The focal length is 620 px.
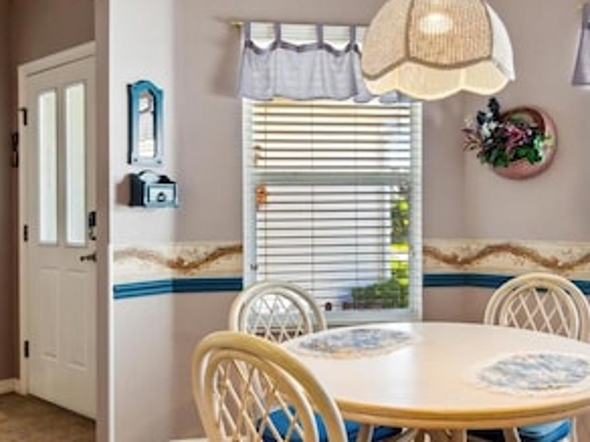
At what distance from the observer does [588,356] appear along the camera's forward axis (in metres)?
1.86

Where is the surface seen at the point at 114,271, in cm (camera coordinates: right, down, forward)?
(-79, 23, 286)

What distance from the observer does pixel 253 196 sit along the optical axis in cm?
321

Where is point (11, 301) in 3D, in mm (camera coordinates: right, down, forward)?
(-1865, 541, 4363)

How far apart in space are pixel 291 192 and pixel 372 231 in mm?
482

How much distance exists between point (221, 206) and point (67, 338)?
1.49 meters

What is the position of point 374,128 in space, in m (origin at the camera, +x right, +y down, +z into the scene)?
(0.44, -0.50, 3.30)

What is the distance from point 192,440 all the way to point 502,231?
1.90 m

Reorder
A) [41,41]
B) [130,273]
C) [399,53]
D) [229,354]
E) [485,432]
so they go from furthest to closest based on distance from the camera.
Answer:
[41,41] > [130,273] > [485,432] > [399,53] > [229,354]

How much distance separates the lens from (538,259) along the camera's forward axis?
119 inches

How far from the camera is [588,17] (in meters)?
2.84

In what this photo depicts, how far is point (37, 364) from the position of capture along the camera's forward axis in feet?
13.7

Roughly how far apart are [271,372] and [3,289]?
140 inches

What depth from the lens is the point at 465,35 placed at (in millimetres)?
1742

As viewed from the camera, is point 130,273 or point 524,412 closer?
point 524,412

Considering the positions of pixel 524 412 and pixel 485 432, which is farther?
pixel 485 432

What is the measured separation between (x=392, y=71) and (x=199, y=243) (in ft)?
5.08

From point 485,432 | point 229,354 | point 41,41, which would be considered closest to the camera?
point 229,354

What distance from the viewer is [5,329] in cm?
434

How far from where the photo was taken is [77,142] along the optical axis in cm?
386

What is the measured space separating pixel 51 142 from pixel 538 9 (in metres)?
2.98

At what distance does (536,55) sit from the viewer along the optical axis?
3.05 m

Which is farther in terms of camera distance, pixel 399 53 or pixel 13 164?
pixel 13 164
